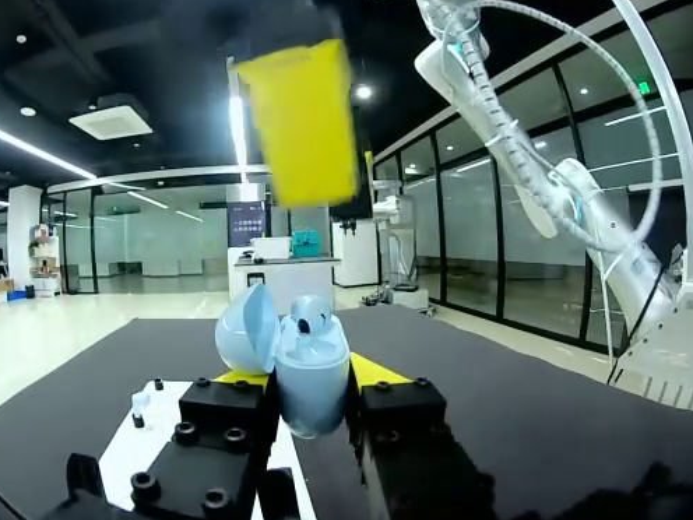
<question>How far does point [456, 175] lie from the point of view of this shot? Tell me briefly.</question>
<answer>Looks like 2.96 meters.</answer>
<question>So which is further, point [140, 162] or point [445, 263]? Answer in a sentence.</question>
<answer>That would be point [140, 162].</answer>
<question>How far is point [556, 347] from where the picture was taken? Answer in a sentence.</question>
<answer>It's roughly 1.62 meters from the lens.</answer>
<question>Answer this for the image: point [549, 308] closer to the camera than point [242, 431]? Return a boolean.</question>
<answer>false</answer>
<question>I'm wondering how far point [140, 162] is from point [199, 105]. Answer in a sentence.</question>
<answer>It's about 2.24 meters.</answer>
